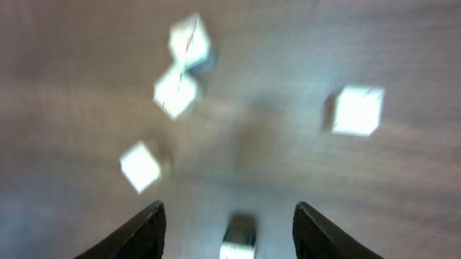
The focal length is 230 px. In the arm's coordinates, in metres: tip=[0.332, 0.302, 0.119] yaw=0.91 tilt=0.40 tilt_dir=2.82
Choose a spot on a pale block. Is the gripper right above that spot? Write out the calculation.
Pale block: at (359, 100)
Going straight down, the gripper lands at: (247, 158)
Error right in the picture ≈ 0.085 m
Error up in the picture ≈ 0.052 m
Picture right, in the arm's axes = (cos(yaw), sin(yaw)) = (cos(0.91), sin(0.91)) = (0.614, 0.790)
Picture up, in the arm's axes = (-sin(yaw), cos(yaw)) = (-0.790, 0.614)
Move = error right * picture right + error up * picture up = 0.085 * (0.614, 0.790) + 0.052 * (-0.790, 0.614) = (0.011, 0.099) m
Target = tip + move = (0.332, 0.302) + (0.011, 0.099) = (0.343, 0.401) m
Distance to move = sqrt(0.011^2 + 0.099^2) = 0.100 m
Lined up (within 0.02 m)? 0.100 >= 0.02, so no
